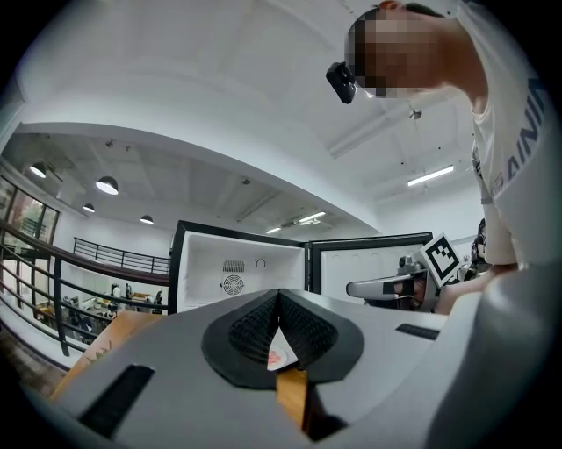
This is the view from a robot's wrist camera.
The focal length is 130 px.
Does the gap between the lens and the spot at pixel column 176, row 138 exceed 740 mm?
Yes.
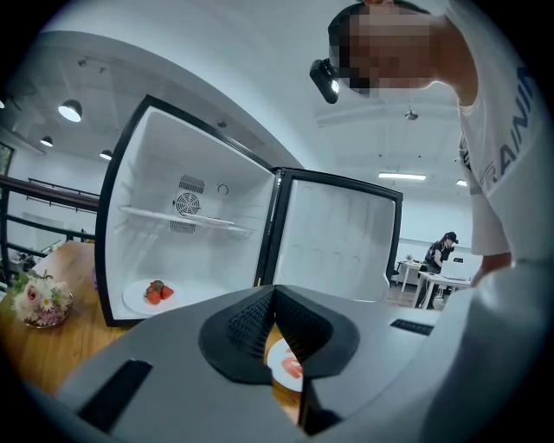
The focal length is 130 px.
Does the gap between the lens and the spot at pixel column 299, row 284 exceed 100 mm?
Yes.
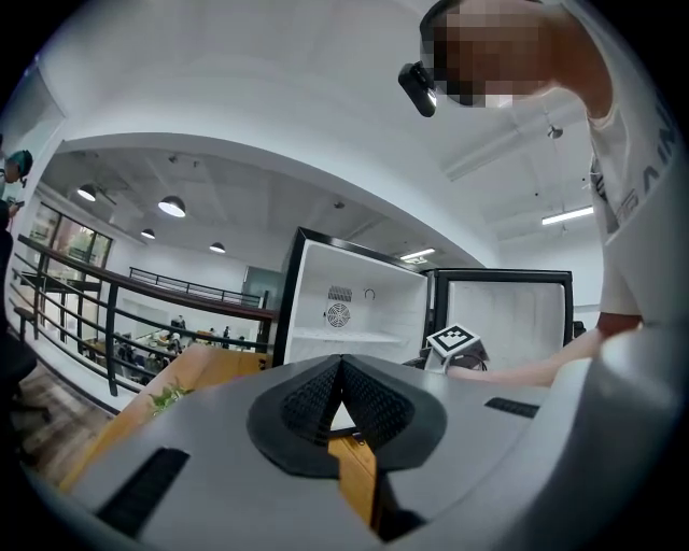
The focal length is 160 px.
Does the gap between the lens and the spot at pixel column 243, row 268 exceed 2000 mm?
Yes.
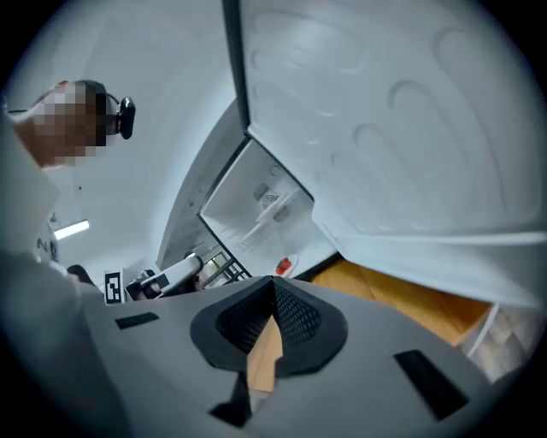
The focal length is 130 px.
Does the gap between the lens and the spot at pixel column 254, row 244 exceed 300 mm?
Yes.
